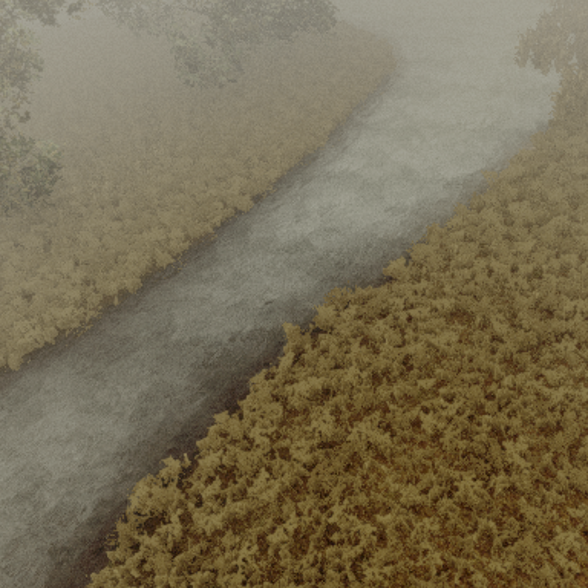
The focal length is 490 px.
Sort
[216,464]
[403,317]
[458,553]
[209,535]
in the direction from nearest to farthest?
[458,553], [209,535], [216,464], [403,317]

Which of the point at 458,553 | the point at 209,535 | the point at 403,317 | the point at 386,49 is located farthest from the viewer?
the point at 386,49

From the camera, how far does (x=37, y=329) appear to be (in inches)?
589

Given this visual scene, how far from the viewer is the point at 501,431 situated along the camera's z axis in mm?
10010

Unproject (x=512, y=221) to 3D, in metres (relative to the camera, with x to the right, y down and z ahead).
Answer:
(7.25, -2.42, 15.32)

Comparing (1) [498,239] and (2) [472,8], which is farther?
(2) [472,8]

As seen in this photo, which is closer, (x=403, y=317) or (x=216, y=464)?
(x=216, y=464)

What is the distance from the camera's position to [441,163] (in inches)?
776

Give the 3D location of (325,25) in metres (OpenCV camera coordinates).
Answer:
(1.99, -15.89, 28.67)

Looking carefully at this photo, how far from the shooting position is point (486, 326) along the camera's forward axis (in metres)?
12.4

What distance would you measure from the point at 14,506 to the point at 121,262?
8.28 m

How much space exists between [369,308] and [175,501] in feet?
21.2

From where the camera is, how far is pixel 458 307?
13.1 meters

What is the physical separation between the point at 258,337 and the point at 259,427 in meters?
3.17

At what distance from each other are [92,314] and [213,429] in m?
6.73

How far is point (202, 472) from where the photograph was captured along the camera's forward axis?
10876 millimetres

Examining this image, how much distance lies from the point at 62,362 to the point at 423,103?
67.0ft

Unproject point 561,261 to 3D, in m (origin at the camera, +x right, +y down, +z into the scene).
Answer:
(7.82, -0.97, 13.35)

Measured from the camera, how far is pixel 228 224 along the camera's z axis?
18.8 meters

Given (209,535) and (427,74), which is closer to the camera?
(209,535)

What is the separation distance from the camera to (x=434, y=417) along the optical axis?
10.4 m
